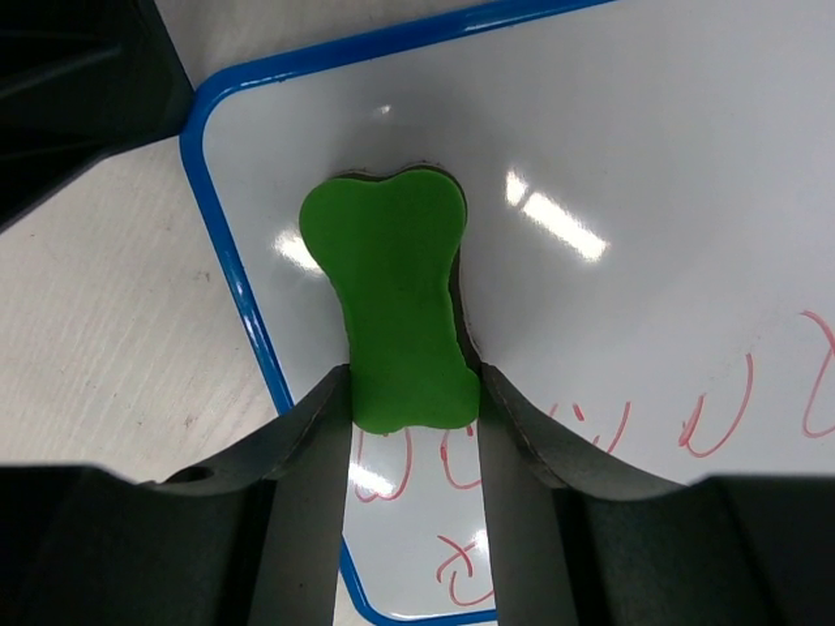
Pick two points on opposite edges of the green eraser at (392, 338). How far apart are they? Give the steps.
Physical span: about 7.5 cm
Edge pixels: (380, 180), (399, 427)
Apparent span = sqrt((399 - 380)^2 + (427 - 180)^2) = 248 px
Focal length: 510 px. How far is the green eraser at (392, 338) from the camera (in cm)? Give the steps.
Depth = focal length * physical span / apparent span = 510 * 7.5 / 248 = 15.4 cm
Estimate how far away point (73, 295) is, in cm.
15.9
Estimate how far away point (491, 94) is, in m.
0.142
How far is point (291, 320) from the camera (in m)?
0.166
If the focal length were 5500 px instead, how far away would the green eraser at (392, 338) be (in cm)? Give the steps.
Depth = focal length * physical span / apparent span = 5500 * 7.5 / 248 = 166.3 cm
